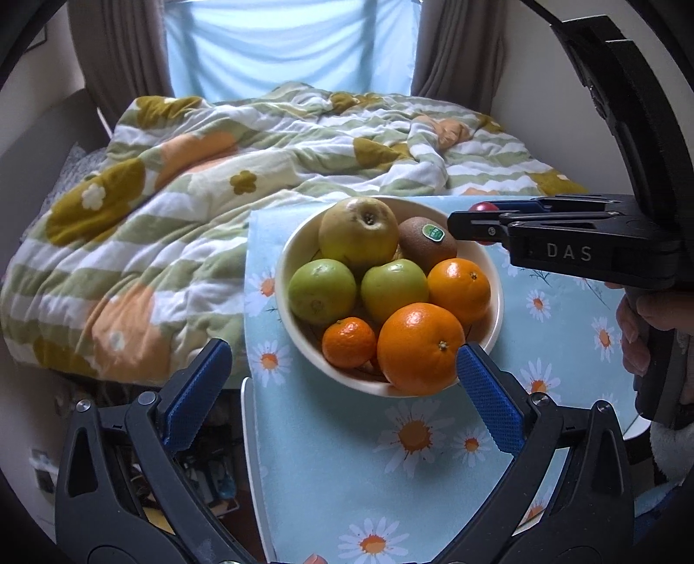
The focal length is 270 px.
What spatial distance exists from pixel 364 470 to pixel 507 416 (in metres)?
0.14

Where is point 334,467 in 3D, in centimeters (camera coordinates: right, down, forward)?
(-0.8, 14.8, 15.5)

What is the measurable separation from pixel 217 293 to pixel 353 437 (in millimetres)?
343

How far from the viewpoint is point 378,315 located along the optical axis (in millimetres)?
192

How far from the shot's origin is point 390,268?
0.20 meters

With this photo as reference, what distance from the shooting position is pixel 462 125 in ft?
2.74

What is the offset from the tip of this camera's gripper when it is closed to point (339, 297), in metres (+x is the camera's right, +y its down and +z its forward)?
(-0.004, -0.012, 0.059)

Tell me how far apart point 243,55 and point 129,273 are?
1192mm

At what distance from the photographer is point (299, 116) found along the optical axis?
783 millimetres

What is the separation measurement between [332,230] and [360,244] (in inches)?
1.06

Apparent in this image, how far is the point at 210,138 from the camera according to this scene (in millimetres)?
616

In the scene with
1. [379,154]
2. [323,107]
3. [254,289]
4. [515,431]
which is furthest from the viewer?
[323,107]

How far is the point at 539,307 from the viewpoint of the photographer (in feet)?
0.79

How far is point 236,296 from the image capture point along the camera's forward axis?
1.383 feet

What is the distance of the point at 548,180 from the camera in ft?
1.98

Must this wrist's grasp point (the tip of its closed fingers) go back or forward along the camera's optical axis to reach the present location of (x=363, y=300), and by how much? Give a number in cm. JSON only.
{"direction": "forward", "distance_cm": 7.0}

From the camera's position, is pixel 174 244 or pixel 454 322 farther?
pixel 174 244

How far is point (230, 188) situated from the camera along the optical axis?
57.5 centimetres

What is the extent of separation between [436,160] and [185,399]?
67.3 cm

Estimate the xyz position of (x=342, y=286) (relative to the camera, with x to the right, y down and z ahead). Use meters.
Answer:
(-0.001, 0.015, 0.192)

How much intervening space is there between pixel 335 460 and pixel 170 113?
3.186 feet

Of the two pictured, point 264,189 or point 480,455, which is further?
point 264,189

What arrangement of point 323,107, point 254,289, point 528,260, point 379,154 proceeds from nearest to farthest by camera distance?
1. point 528,260
2. point 254,289
3. point 379,154
4. point 323,107

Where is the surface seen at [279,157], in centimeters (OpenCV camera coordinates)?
(-16.5, -27.2, 62.2)

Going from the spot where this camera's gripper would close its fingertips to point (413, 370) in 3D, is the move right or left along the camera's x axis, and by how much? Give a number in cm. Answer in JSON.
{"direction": "right", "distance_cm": 3.8}

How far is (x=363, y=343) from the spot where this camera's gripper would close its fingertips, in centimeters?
4.3
